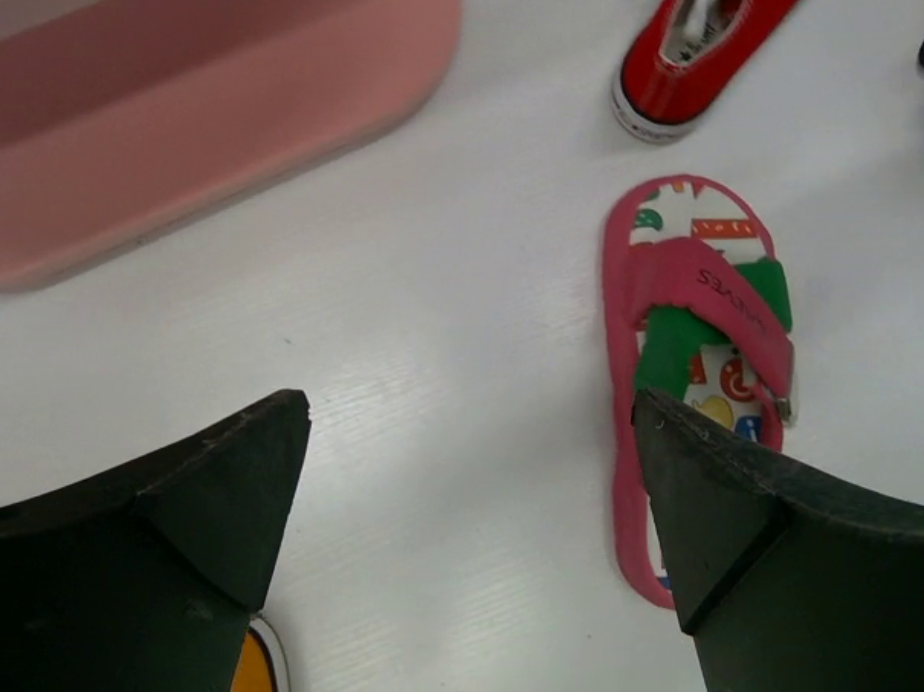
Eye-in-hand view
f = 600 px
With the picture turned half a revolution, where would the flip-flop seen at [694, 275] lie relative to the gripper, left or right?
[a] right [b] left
b

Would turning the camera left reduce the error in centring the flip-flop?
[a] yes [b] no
b

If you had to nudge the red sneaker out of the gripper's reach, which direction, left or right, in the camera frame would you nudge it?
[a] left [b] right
b

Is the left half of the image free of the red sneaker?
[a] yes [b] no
a

